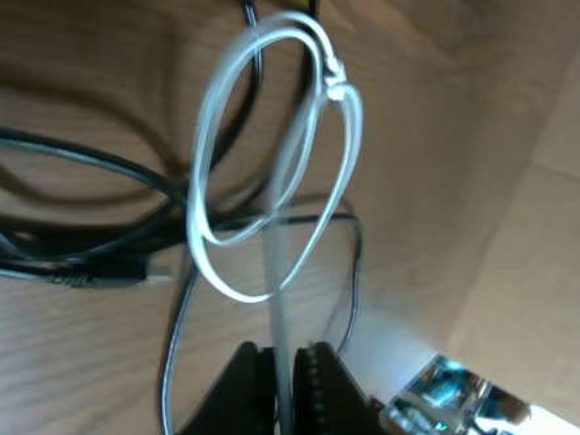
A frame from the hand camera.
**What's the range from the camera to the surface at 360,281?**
The camera is 14.1 in from the surface at 360,281.

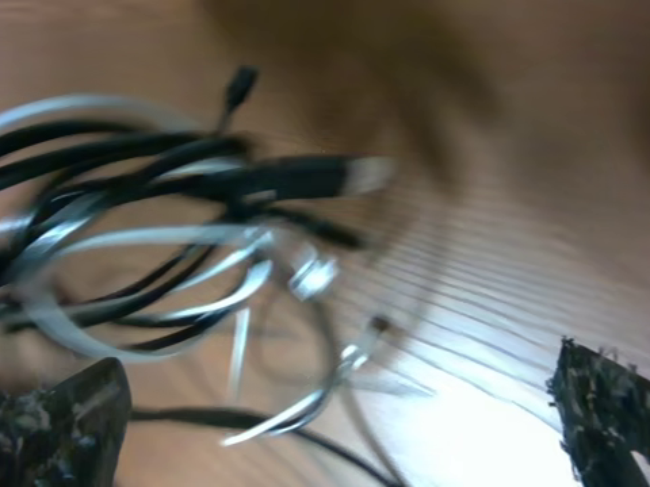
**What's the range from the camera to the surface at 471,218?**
The camera is 6.9 in from the surface at 471,218.

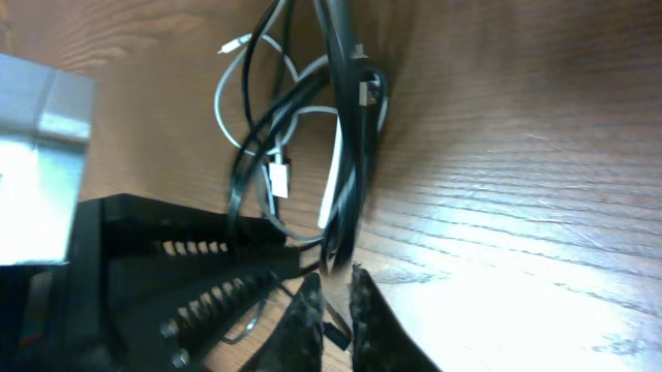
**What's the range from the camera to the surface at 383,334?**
The camera is 2.4 in from the surface at 383,334.

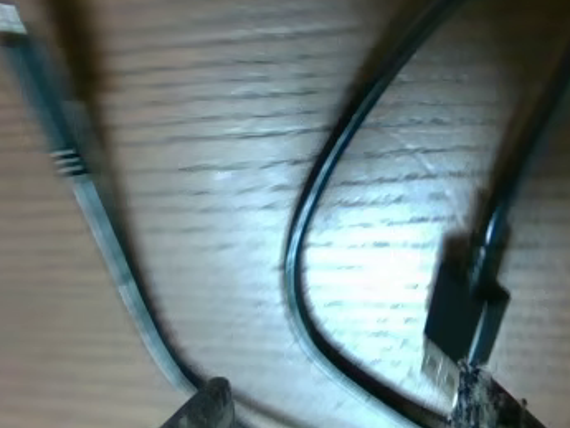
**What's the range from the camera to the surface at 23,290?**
The camera is 5.9 in from the surface at 23,290.

